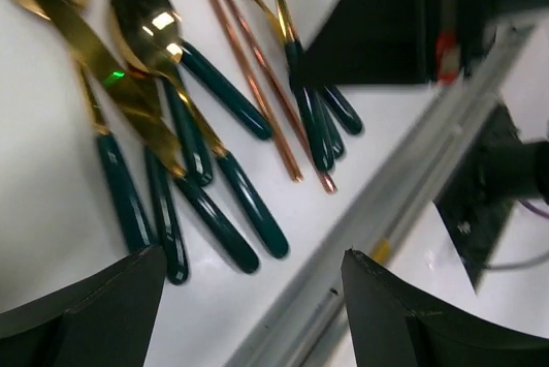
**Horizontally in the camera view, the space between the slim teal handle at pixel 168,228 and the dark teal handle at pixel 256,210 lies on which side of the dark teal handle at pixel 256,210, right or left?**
left

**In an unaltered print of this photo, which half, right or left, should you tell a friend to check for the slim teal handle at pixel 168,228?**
left

